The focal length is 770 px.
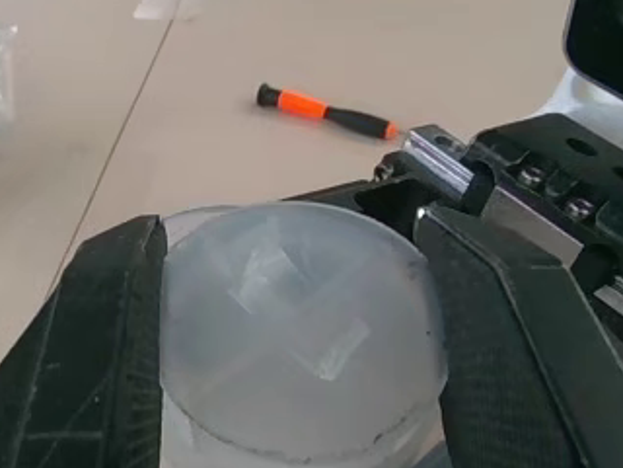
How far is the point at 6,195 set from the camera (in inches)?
15.76

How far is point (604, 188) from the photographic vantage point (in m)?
0.143

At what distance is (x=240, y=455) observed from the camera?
0.322 feet

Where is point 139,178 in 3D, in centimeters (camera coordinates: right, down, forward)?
(-9.4, -3.1, 41.8)

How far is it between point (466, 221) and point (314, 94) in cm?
39.1

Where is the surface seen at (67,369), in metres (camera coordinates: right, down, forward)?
(-0.021, 0.012, 0.067)

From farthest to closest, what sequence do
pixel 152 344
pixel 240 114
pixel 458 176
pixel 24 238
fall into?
pixel 240 114 > pixel 24 238 > pixel 458 176 > pixel 152 344

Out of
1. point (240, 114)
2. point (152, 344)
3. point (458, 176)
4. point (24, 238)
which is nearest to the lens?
point (152, 344)

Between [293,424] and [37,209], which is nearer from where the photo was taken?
[293,424]

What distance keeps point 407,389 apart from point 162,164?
349 mm

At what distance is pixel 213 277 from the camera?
0.106 m

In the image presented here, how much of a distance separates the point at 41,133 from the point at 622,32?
0.375 metres

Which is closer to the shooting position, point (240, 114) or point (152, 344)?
point (152, 344)

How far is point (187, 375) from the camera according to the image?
100 millimetres

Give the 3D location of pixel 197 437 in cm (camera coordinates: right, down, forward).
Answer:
(-1.5, 2.6, 9.9)

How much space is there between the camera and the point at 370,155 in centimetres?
43.9

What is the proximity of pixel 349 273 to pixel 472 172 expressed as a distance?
0.056m

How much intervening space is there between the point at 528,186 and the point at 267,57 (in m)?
0.389

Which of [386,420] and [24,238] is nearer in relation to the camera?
[386,420]

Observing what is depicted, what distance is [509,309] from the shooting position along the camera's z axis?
0.249ft

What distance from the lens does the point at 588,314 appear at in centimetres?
7.4

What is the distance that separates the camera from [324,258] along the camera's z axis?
0.109 metres
